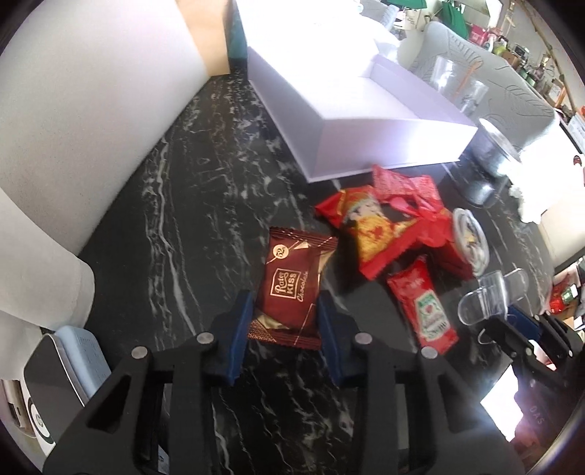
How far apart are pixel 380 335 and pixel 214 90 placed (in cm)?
33.7

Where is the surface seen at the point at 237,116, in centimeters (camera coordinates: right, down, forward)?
(-5.2, -13.1, 22.0)

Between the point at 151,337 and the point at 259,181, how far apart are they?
0.456ft

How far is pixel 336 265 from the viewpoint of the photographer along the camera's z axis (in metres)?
0.144

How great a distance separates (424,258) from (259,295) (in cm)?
11.7

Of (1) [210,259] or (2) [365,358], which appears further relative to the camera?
(1) [210,259]

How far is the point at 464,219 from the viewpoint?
12.8 cm

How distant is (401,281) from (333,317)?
6.9 cm

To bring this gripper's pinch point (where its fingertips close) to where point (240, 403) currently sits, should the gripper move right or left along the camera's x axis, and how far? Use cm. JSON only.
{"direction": "left", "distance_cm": 2.5}

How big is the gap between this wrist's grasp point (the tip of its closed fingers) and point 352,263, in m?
0.050

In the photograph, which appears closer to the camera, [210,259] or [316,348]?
[316,348]

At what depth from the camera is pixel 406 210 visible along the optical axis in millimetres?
129

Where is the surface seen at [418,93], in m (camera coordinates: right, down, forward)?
(0.195, -0.206, 0.235)

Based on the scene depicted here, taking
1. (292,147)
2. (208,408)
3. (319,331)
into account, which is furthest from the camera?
(292,147)

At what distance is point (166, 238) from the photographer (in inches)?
5.72

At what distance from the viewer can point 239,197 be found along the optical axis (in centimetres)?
16.5

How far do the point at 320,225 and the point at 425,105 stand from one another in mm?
261

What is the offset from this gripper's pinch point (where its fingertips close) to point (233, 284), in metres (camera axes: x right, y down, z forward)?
(-0.032, -0.005, 0.003)

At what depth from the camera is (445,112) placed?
20.8 cm

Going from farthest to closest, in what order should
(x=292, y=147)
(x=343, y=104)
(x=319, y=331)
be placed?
(x=343, y=104), (x=292, y=147), (x=319, y=331)

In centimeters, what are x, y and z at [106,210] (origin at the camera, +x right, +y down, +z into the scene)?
(-15.8, -2.2, 15.2)

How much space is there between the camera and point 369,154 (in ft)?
0.549

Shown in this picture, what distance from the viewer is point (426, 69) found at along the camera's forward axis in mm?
400

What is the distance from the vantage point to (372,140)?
0.153m

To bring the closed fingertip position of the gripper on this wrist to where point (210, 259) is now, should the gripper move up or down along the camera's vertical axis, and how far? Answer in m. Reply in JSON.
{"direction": "up", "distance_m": 0.019}

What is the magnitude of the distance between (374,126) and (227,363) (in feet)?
0.547

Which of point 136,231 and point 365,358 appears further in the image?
point 136,231
